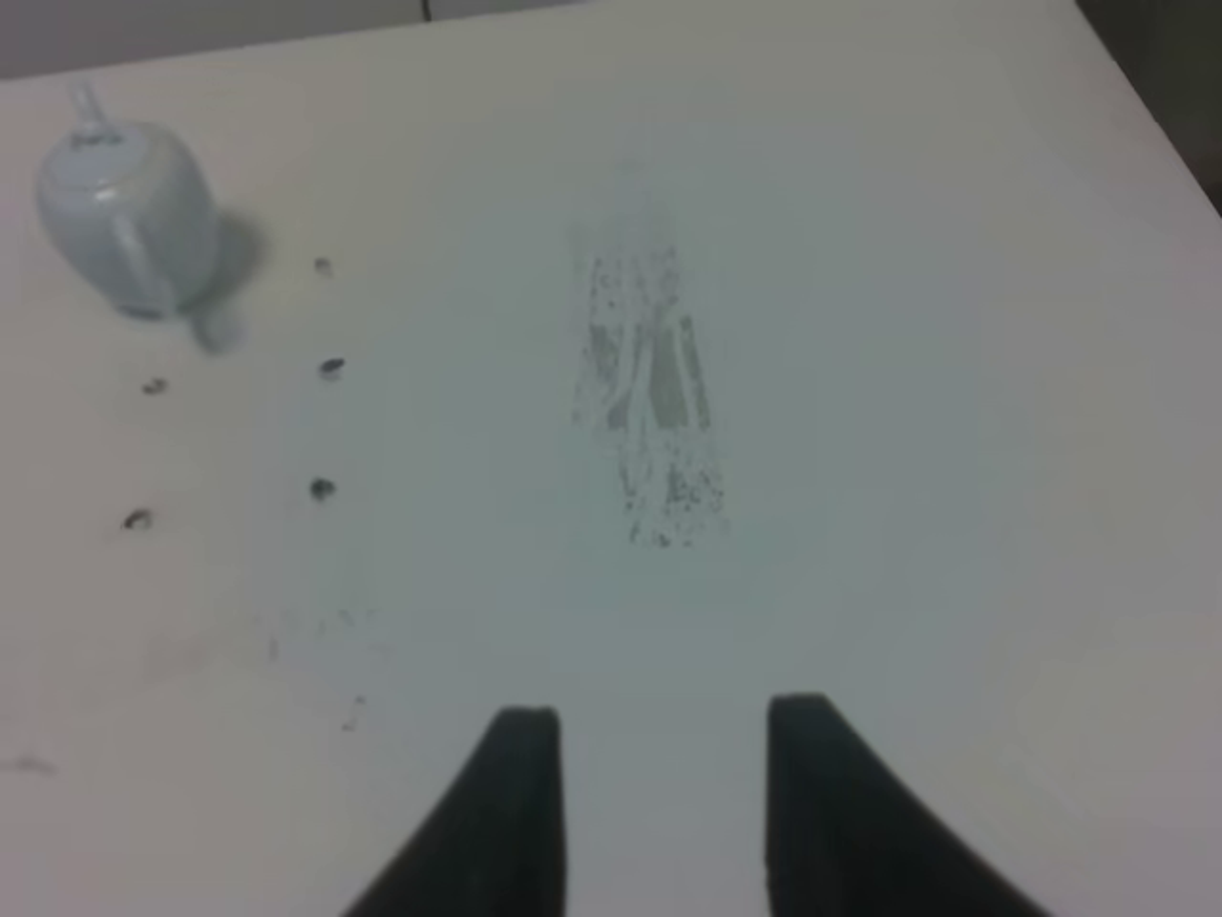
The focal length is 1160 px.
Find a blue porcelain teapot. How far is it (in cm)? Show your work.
Pixel: (130, 220)
Edges: (89, 284), (173, 134)
Size in pixels = √((173 - 89)² + (284 - 134)²) = 172 px
Physical size ≈ 7.8 cm
Depth = focal length · physical size / size in pixels = 1160 · 7.8 / 172 = 52.6 cm
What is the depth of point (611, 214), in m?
0.57
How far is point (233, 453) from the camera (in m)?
0.49
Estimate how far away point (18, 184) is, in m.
0.61
